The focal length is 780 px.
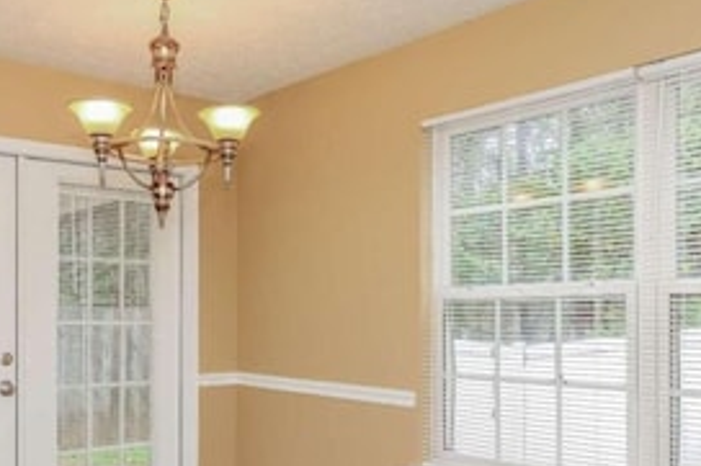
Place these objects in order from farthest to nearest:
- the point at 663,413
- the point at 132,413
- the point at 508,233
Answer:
1. the point at 132,413
2. the point at 508,233
3. the point at 663,413

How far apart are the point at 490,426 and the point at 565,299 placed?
630 mm

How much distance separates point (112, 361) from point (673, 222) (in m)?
2.68

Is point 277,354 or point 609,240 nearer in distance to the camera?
point 609,240

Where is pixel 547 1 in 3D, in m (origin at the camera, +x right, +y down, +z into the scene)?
(0.72, -0.87, 3.31)

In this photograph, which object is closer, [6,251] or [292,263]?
[6,251]

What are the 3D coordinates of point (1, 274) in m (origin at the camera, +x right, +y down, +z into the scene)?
(-1.68, 0.19, 3.55)

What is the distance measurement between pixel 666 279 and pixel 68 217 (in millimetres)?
2691

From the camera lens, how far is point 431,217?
3.66 metres

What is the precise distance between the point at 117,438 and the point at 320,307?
1.31 m

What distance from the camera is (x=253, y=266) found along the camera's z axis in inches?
177

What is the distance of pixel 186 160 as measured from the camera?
439 cm

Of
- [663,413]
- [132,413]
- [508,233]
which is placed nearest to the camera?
[663,413]

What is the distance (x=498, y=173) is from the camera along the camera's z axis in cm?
347

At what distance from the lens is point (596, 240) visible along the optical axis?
10.3ft

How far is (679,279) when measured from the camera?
115 inches

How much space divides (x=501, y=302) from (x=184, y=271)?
1816mm

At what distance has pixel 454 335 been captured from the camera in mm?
3559

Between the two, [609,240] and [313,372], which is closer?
[609,240]

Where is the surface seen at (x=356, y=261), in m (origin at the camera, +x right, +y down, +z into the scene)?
(0.01, 0.15, 3.91)

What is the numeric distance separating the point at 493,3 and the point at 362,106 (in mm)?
820

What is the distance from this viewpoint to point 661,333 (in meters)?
2.93

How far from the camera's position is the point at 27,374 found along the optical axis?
3593 millimetres
